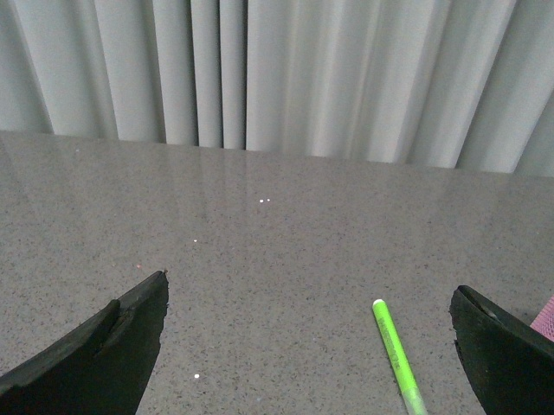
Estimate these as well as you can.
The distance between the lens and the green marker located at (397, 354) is 318 millimetres.
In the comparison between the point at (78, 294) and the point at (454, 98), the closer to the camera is the point at (78, 294).
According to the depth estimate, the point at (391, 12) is 582 millimetres from the camera.
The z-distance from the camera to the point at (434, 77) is 647 millimetres.
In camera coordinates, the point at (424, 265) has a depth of 437 millimetres.
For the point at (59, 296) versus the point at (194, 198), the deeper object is the point at (194, 198).
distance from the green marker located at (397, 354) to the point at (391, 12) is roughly 548 millimetres
